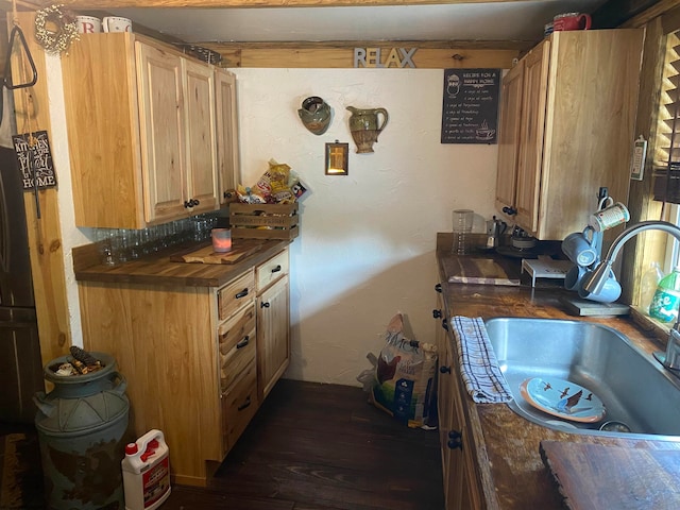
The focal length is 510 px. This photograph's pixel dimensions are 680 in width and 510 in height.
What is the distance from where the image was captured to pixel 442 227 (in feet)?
10.1

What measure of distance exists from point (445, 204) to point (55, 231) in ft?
6.72

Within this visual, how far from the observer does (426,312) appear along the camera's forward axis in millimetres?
3201

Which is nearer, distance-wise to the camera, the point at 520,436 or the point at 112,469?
the point at 520,436

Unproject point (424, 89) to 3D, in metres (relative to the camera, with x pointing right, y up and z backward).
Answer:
(0.49, 0.96, -2.96)

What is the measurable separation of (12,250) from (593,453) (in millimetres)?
2471

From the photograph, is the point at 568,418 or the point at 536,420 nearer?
the point at 536,420

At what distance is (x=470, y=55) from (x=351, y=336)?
182 cm

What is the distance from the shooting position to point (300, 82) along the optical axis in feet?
10.0

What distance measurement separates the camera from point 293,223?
10.0 ft

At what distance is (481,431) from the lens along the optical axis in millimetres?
1099

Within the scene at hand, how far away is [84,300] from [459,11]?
2099 mm

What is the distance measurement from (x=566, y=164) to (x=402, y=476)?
5.17ft

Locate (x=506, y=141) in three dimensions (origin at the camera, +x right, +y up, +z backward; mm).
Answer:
(877, 597, -2695)

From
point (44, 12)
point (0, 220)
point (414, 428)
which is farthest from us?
point (414, 428)

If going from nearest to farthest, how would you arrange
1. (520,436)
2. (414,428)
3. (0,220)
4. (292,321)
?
(520,436)
(0,220)
(414,428)
(292,321)

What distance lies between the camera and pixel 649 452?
0.99m

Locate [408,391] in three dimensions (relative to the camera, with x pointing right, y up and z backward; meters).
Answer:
(0.38, -0.75, -2.82)

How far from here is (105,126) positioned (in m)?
2.13

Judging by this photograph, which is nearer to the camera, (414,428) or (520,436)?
(520,436)

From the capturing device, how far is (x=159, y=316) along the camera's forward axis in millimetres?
2193

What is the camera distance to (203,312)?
2158 millimetres

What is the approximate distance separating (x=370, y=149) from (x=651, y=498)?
246 cm
